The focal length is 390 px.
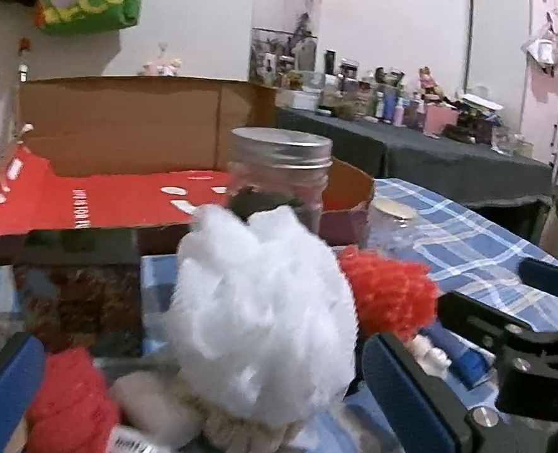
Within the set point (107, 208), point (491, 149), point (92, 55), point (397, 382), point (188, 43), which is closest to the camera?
point (397, 382)

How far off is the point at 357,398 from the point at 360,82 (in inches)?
53.77

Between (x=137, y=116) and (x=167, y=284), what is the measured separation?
0.307 meters

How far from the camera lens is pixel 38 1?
82.2 cm

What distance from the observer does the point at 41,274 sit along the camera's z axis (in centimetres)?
16.2

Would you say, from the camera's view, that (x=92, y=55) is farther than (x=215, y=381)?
Yes

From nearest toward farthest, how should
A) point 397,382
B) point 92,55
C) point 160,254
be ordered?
1. point 397,382
2. point 160,254
3. point 92,55

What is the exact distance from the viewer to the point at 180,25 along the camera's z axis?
1209mm

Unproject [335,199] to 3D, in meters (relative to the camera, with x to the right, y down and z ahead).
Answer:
(0.064, -0.030, 0.431)

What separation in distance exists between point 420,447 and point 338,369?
5.7cm

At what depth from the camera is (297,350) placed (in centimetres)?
12.3

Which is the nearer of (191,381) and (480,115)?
(191,381)

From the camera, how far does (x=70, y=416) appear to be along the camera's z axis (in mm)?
123

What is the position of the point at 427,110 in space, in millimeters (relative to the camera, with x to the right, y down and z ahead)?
(643, -478, 1497)

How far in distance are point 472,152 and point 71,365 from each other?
1.337 meters

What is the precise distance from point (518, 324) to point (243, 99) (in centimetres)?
49.8

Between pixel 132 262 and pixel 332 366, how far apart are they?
10.9cm

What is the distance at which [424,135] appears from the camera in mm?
1401

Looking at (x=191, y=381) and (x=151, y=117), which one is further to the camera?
(x=151, y=117)

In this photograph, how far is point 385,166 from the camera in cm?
94.8

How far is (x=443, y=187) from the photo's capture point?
42.94 inches

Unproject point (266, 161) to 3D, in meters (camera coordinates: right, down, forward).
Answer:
(-0.006, -0.033, 0.194)

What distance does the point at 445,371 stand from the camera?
8.65 inches
